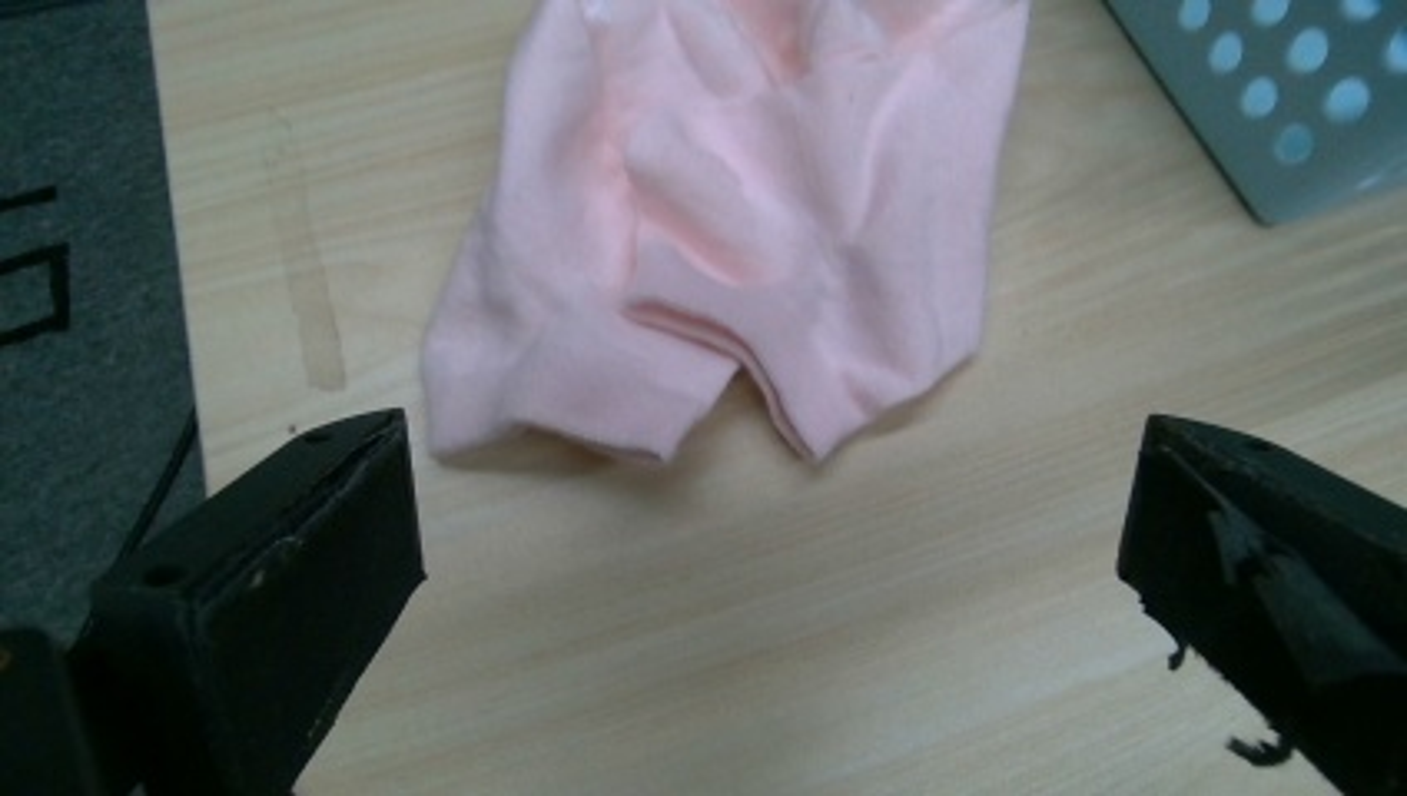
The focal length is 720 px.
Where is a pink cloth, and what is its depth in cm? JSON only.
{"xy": [735, 217], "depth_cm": 18.5}
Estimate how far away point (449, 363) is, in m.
0.17
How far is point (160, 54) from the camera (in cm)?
21.1
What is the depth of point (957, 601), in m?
0.17
